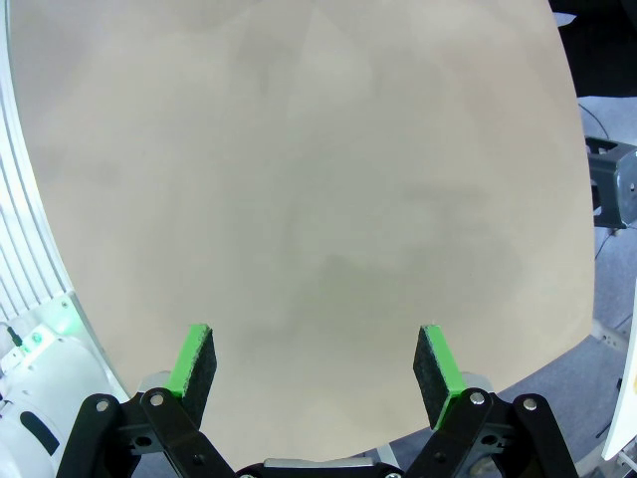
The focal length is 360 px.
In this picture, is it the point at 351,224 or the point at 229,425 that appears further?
the point at 229,425

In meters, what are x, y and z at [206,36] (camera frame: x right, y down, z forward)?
(-0.097, -0.181, 0.262)

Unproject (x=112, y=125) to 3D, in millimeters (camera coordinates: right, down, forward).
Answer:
(-181, -106, 267)

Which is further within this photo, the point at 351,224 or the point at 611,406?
the point at 611,406

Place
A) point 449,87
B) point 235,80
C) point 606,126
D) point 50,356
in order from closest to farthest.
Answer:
point 235,80 < point 449,87 < point 50,356 < point 606,126

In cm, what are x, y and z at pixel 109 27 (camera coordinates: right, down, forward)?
(-19.0, -19.9, 24.4)

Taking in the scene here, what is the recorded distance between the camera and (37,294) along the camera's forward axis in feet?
1.355

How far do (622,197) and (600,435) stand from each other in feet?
7.138

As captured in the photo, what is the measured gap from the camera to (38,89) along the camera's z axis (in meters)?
0.243

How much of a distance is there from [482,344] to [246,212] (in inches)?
11.67

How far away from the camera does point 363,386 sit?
36.2cm

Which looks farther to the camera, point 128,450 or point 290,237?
point 290,237

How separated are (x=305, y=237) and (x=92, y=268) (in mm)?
205

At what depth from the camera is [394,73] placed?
29.4 cm

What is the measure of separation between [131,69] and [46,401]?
0.382m

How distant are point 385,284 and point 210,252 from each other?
16.5 cm

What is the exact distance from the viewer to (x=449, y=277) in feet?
1.142

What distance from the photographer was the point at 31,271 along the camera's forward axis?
40.6cm

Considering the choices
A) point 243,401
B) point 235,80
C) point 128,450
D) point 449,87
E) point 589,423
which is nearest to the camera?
point 128,450

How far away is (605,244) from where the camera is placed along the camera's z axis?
54.28 inches

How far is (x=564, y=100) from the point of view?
325 mm

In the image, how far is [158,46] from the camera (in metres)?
0.257

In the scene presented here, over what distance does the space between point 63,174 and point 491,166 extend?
41.4 cm
